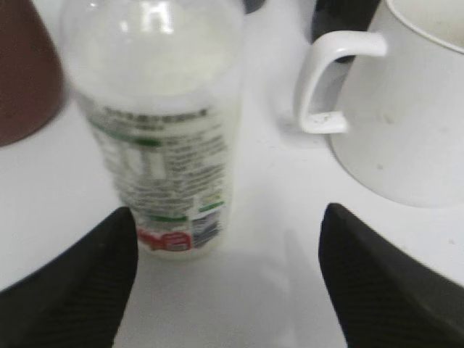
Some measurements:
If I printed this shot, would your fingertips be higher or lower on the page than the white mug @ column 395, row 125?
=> lower
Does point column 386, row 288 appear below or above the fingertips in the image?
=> below
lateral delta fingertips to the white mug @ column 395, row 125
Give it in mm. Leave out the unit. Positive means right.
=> 79
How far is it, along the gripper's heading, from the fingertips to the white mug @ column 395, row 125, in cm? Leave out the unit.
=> 5.9
